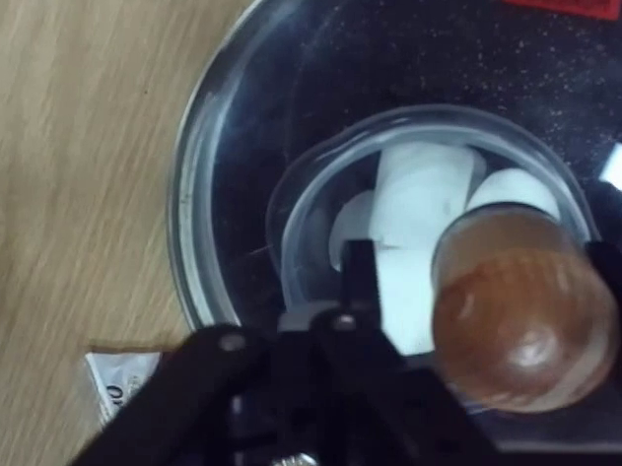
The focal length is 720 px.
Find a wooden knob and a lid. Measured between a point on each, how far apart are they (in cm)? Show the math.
Wooden knob: pixel (524, 324), depth ≈ 13.5 cm
Lid: pixel (546, 6), depth ≈ 17.7 cm
Gap across the image ≈ 7.2 cm
Depth gap = 17.7 - 13.5 = 4.2 cm
Total distance = √(gap across the image² + depth gap²) = √(7.2² + 4.2²) = 8.3 cm
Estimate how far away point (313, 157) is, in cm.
19.7
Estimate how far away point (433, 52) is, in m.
0.185
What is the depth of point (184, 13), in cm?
25.9
